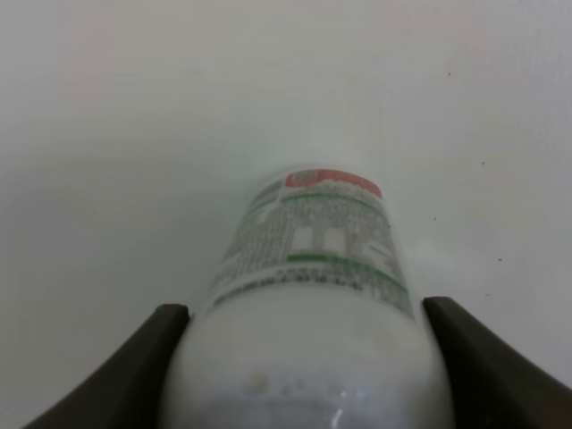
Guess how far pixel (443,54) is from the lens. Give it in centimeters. 17
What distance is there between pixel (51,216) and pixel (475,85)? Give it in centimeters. 15
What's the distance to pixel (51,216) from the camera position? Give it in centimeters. 20
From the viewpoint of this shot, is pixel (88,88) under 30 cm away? yes
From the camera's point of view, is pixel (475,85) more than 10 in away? no
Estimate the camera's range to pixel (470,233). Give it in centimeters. 18
